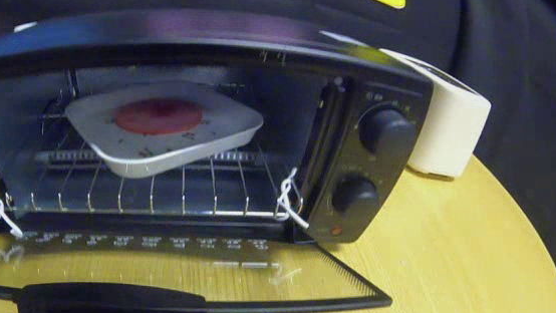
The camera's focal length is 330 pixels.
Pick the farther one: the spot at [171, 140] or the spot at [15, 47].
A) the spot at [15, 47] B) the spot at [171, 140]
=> B
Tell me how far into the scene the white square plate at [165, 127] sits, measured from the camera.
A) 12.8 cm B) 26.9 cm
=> B
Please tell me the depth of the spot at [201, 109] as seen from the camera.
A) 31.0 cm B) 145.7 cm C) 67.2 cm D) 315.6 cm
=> A
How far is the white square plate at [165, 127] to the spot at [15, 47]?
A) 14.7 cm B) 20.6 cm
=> A
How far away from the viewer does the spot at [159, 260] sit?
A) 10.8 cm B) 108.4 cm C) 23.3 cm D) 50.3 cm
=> C
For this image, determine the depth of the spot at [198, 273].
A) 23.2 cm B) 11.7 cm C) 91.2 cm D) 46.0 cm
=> A
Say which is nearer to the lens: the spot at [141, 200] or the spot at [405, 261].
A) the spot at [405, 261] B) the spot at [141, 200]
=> B
